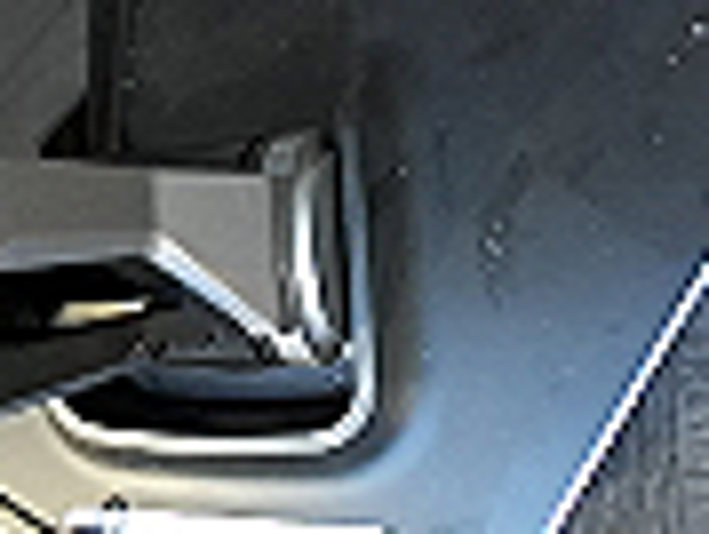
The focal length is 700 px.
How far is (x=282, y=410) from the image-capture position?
446 millimetres

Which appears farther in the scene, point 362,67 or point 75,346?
point 362,67

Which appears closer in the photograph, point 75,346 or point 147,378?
point 75,346

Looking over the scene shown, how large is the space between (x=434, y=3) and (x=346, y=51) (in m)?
0.067

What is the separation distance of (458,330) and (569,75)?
15.3 centimetres

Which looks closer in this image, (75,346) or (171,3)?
(75,346)

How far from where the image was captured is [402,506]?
0.399 m

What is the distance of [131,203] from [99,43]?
29.1 cm

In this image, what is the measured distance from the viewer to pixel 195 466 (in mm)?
431

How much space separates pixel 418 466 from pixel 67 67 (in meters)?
0.352

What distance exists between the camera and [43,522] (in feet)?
1.512

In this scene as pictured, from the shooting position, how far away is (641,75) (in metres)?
0.374

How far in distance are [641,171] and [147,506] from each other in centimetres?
35.3

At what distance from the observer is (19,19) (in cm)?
48.7

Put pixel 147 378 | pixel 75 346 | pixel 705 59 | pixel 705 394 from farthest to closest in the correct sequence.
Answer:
pixel 705 394 → pixel 147 378 → pixel 705 59 → pixel 75 346

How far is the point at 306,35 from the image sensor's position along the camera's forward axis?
0.455 m

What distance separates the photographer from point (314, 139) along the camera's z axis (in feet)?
1.206

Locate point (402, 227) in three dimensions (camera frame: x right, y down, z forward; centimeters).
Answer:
(2.7, -2.3, 40.5)

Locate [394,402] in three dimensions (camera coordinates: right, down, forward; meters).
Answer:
(0.022, 0.077, 0.402)

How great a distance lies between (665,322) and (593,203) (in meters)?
0.071

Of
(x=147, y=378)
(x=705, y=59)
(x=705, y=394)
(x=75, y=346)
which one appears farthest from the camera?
(x=705, y=394)

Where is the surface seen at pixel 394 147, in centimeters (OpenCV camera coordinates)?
(2.3, -7.0, 40.8)

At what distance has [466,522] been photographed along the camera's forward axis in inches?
15.36
